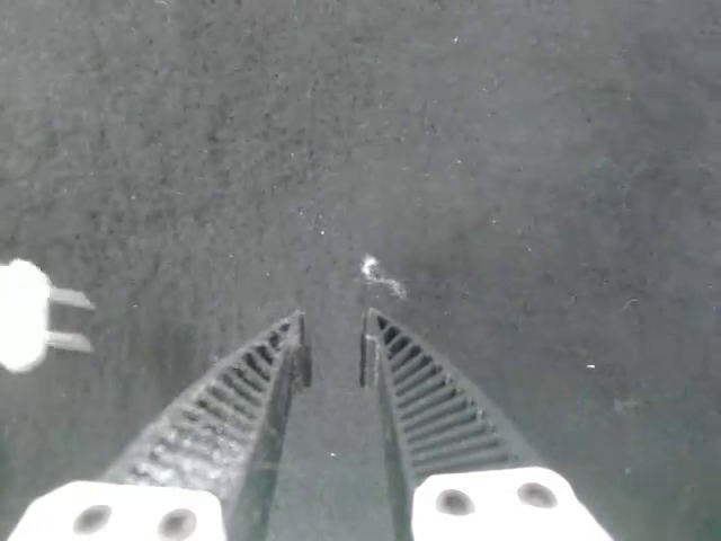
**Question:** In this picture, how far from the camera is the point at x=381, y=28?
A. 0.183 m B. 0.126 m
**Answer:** A

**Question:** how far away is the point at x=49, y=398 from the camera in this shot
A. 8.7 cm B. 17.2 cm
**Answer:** B

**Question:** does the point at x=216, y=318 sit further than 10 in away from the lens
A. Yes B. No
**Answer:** B

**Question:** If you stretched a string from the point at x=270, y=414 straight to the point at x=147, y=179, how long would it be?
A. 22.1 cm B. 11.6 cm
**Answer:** B

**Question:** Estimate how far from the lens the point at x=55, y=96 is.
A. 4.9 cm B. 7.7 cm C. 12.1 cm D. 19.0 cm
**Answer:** D

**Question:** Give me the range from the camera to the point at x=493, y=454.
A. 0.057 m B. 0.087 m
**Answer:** B

